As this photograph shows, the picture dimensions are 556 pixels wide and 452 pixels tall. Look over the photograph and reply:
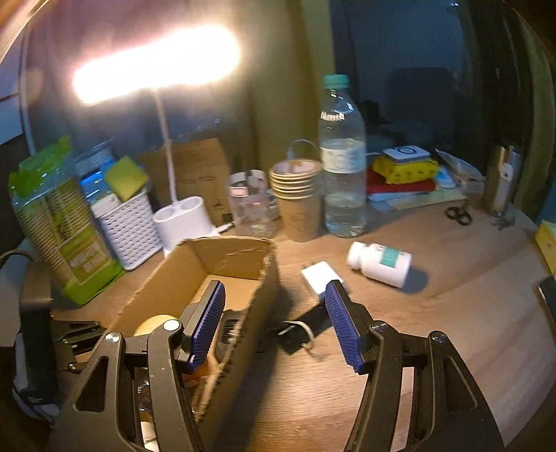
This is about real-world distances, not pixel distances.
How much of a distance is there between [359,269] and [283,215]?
0.132 metres

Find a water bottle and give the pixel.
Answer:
[342,160]

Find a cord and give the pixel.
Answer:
[310, 331]

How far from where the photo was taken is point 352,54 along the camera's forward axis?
0.374 meters

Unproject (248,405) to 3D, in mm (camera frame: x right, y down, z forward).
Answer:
(-23, 159, 142)

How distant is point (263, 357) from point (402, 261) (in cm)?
17.7

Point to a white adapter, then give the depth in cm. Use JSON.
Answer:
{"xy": [318, 278], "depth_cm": 23.5}

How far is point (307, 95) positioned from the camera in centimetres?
35.7

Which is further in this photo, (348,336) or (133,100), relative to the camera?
(133,100)

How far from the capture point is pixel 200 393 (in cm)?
14.8

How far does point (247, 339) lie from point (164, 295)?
0.123m

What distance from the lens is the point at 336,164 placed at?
0.254m

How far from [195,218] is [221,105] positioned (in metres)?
0.226

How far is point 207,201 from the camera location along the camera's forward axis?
1.197 feet

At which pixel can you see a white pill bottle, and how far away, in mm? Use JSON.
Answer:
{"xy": [379, 263], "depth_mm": 217}

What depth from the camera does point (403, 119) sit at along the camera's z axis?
1.515 feet

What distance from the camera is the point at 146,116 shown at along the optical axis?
358 mm

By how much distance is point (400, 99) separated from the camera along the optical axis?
1.422 feet

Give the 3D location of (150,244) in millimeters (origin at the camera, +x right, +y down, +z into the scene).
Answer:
(-221, 32, 338)

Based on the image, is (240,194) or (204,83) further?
(204,83)

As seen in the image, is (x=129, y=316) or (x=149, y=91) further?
(x=149, y=91)
